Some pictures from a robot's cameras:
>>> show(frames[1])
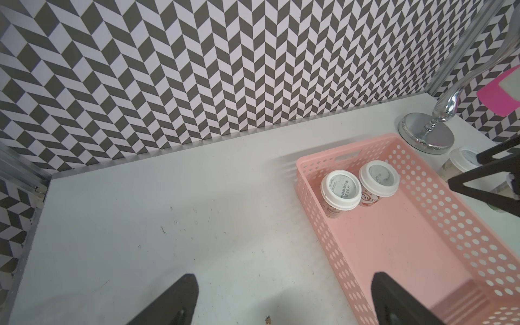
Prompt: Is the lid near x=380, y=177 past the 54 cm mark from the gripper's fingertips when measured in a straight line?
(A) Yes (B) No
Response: (B)

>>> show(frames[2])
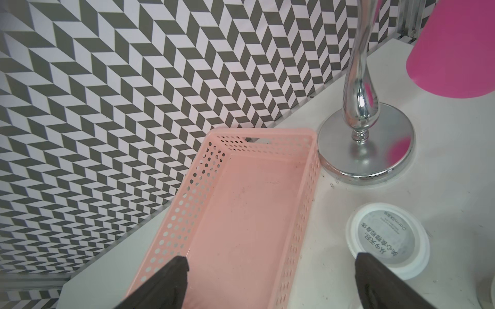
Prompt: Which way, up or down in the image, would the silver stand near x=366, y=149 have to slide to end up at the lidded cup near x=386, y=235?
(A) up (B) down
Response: (B)

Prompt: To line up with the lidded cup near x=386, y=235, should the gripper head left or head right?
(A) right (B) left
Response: (A)

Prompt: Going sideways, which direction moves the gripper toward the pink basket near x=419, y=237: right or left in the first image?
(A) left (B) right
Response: (B)

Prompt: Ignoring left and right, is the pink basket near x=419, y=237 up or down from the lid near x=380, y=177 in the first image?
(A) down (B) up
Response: (A)

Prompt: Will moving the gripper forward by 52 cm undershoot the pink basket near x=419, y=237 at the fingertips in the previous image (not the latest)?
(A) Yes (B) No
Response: (B)

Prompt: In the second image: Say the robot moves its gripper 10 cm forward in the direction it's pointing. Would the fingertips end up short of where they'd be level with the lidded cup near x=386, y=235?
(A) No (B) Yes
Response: (A)

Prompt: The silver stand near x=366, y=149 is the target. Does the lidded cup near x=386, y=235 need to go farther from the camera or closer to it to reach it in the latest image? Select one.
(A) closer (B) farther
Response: (B)

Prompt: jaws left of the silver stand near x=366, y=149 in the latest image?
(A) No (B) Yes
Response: (B)

